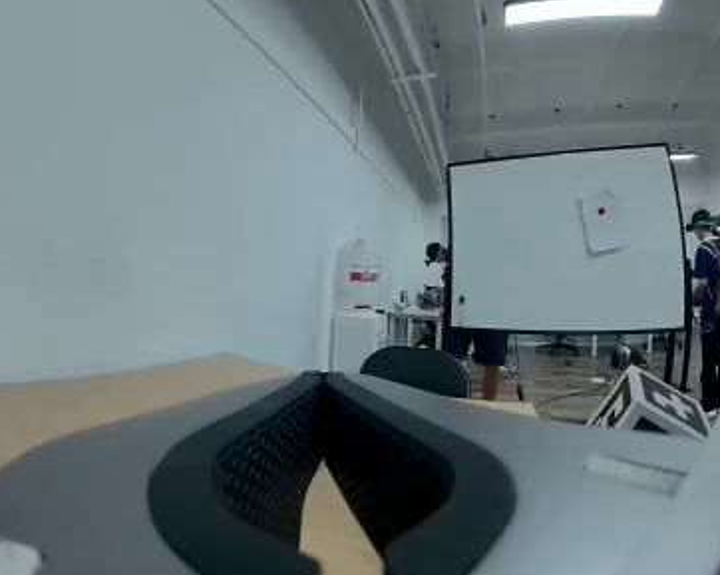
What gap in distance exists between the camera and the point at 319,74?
1.502 metres

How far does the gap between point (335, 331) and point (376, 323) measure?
10.00 inches

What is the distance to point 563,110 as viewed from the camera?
3367 mm

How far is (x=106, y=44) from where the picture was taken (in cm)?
45.3

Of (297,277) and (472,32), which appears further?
(472,32)

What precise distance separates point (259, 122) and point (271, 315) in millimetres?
845

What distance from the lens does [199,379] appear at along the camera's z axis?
29.36 inches

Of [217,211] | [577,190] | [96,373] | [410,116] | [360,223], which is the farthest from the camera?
[410,116]

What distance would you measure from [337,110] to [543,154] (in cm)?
126.2

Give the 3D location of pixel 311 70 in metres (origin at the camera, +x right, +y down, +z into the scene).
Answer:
(-0.249, -1.229, 1.413)

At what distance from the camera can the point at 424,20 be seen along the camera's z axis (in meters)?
2.153

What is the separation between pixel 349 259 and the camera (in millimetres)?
1827

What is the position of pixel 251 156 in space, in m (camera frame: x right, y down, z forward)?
(-0.429, -0.522, 1.068)

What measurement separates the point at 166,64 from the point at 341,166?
129.8 centimetres

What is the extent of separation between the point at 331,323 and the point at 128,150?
4.683ft

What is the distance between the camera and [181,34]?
0.655 metres

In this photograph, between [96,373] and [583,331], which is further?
[583,331]

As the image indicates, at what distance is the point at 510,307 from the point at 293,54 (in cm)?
165.1

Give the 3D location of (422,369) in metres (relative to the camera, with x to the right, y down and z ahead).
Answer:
(0.240, 0.313, 1.160)

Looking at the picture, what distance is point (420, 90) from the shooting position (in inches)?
87.48

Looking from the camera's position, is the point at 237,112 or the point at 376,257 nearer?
the point at 237,112

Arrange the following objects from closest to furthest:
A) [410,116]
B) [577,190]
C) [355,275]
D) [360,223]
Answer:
1. [577,190]
2. [355,275]
3. [360,223]
4. [410,116]

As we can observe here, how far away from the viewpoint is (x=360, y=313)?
72.15 inches
